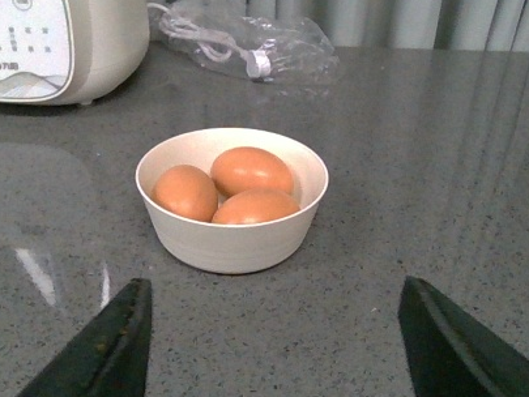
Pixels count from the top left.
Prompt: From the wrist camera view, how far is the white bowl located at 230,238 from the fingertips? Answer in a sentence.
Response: Measured at the fingertips, my distance to the white bowl located at 230,238 is 0.183 meters.

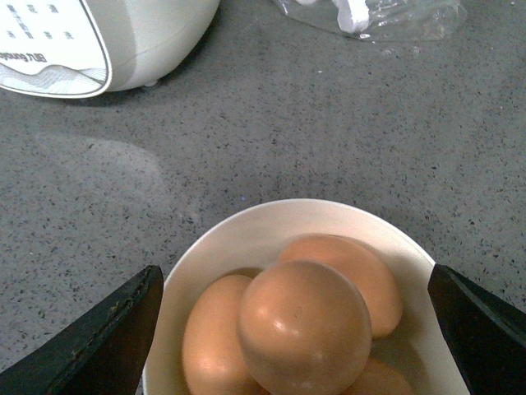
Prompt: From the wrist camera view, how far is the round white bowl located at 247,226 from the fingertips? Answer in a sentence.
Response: Measured at the fingertips, my distance to the round white bowl located at 247,226 is 0.052 meters.

